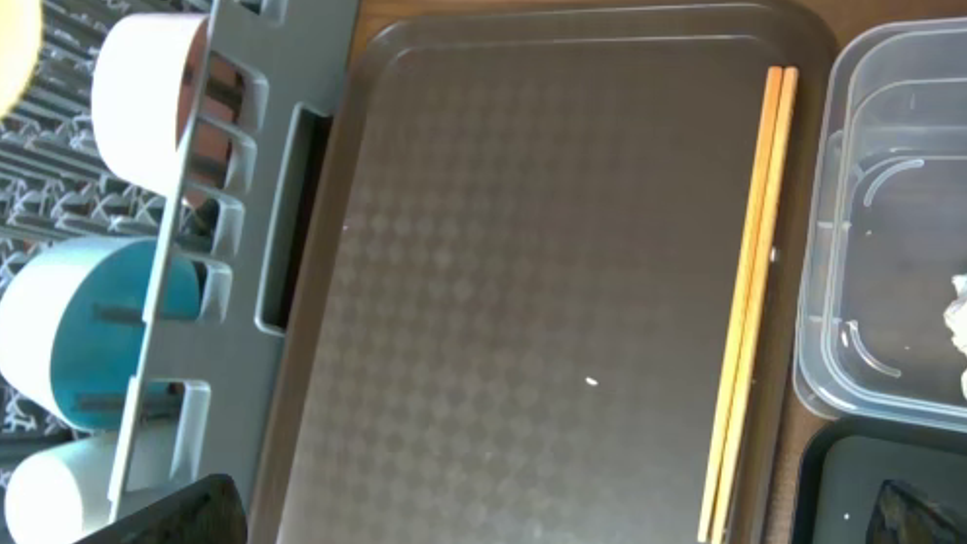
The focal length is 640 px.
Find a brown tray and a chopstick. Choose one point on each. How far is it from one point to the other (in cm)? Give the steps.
Brown tray: at (478, 505), depth ≈ 34.9 cm
Chopstick: at (780, 78), depth ≈ 31.8 cm
Offset in the image plane ≈ 27.4 cm
Depth offset = 34.9 − 31.8 = 3.1 cm
Total distance = √(offset in the image plane² + depth offset²) = √(27.4² + 3.1²) = 27.6 cm
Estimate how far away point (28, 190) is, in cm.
51.5
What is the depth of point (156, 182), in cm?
35.9
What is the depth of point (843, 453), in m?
0.284
